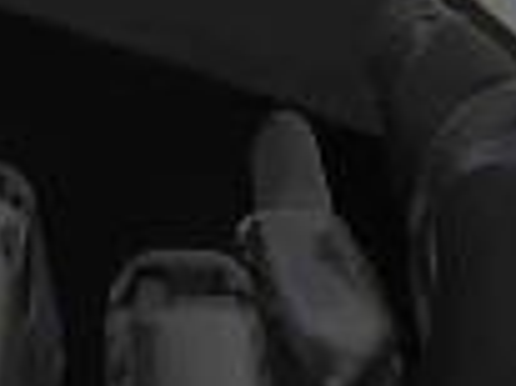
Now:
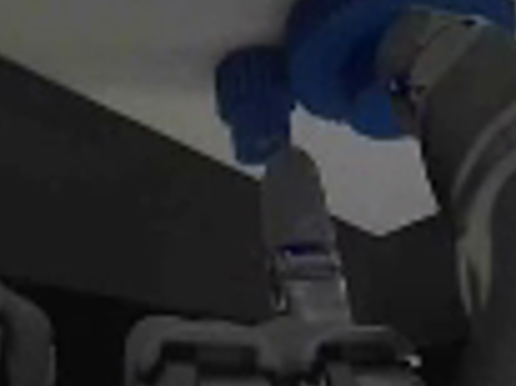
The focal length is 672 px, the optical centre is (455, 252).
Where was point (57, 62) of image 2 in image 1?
out of view
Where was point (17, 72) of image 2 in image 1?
out of view
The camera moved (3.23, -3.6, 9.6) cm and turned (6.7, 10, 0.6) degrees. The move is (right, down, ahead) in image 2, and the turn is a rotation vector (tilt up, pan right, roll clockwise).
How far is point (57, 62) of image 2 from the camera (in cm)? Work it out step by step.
In image 1: out of view, so can't triangulate
Estimated depth ≈ 14.6 cm
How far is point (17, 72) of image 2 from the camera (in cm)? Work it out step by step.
In image 1: out of view, so can't triangulate
Estimated depth ≈ 14.5 cm
